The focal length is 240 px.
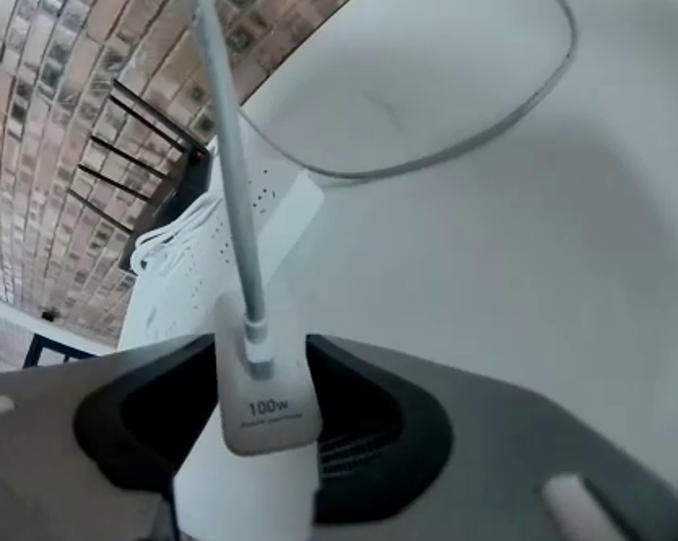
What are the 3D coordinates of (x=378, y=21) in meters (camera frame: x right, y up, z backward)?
(0.068, 0.283, -0.205)

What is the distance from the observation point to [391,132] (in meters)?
0.15

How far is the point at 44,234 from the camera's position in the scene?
44.7cm

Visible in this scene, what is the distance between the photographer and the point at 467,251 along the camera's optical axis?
0.10 meters

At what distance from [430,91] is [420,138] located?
4.2 cm

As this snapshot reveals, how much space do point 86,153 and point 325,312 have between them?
665 millimetres

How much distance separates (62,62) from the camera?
0.16 meters

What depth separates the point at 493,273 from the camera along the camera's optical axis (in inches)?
3.77

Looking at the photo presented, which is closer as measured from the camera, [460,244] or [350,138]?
[460,244]

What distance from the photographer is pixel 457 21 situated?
136 mm

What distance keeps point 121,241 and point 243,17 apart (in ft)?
2.41

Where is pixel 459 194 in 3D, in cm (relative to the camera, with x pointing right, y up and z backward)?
(5.8, 3.3, -11.2)

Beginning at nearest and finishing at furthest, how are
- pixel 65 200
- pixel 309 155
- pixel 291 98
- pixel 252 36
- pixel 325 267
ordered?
1. pixel 325 267
2. pixel 309 155
3. pixel 291 98
4. pixel 252 36
5. pixel 65 200

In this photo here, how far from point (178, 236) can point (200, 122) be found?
31.5 cm

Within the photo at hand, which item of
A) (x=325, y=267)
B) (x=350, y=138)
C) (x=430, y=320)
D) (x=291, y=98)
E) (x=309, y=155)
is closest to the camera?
(x=430, y=320)

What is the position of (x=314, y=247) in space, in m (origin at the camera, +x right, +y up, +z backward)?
(-0.015, 0.014, -0.153)

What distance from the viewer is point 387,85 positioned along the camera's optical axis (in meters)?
0.16

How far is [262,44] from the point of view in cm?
30.5

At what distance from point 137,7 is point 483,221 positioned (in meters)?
0.56

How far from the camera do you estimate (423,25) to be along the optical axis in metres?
0.16

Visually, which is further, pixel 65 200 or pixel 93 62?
pixel 65 200

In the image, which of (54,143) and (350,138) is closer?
(350,138)

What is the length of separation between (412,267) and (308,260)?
0.06 m
